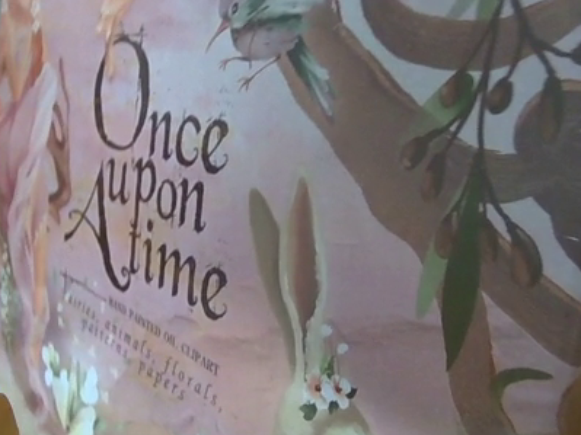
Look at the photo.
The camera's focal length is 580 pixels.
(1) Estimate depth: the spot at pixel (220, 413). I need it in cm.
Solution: 11.0
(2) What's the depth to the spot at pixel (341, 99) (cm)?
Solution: 9.0
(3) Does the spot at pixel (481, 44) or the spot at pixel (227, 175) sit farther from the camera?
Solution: spot at pixel (227, 175)
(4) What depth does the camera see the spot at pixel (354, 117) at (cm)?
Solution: 8.8
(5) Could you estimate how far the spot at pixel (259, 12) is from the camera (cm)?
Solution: 9.9
